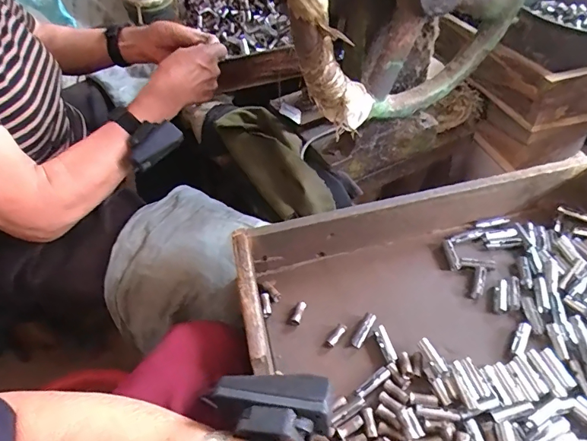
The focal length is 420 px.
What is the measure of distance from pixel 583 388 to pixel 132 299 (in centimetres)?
51.4

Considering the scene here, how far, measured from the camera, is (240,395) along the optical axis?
253mm

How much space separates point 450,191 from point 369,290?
0.485 ft

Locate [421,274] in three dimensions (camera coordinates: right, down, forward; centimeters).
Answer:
(14.9, 6.2, 49.2)

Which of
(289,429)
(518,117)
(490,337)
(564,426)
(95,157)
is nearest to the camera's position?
(289,429)

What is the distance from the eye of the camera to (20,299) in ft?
2.070

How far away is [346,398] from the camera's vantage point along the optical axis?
0.404 meters

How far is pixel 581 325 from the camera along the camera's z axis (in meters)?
0.421

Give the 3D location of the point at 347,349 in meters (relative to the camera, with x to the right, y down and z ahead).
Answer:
(0.056, 0.134, 0.439)

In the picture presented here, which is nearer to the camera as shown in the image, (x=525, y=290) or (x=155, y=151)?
(x=525, y=290)

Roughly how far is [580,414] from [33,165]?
60.8cm

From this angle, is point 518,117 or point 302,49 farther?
point 518,117

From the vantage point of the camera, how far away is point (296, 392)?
0.252m

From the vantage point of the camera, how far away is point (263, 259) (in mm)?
486

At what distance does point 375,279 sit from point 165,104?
1.335 feet

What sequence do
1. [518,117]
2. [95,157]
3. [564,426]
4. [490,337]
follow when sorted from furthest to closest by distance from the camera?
[518,117] > [95,157] > [490,337] > [564,426]

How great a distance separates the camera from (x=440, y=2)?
1.576ft

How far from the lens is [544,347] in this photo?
16.14 inches

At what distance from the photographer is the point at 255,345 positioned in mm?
367

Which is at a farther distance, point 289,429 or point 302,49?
point 302,49

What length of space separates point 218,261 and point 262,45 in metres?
0.614

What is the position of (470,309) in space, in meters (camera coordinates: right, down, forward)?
(0.191, 0.096, 0.456)

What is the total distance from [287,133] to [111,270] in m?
0.346
